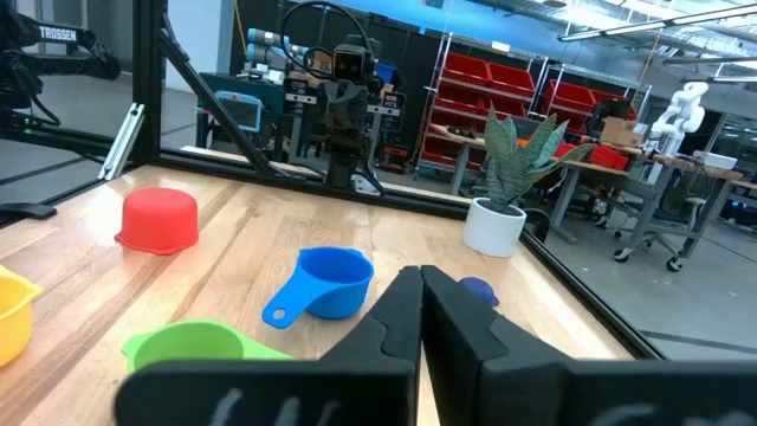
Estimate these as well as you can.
Of the yellow cup located at (19, 291) and the green cup located at (193, 339), which would the gripper's fingertips have to travel a shorter distance to reach?
the green cup
Camera stays still; the red bowl located at (159, 223) moves. Right or left to be horizontally centred?
right
Does sliding the red bowl located at (159, 223) across to the yellow cup located at (19, 291) bring it closer to the camera or take it farther from the camera?
closer
